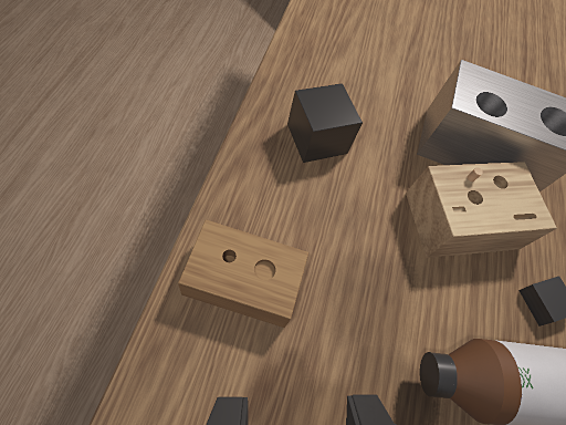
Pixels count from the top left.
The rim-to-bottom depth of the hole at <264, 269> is 0.4cm.
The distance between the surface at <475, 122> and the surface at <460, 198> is 7.6cm.
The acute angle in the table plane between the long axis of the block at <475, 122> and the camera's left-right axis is 20 degrees.
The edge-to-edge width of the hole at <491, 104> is 3.0cm.
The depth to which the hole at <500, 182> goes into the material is 1.0cm.
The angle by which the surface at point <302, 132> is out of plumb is 0 degrees.
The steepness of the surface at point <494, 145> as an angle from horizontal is 90 degrees.
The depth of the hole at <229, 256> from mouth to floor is 1.2cm.
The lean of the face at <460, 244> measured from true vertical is 0 degrees.
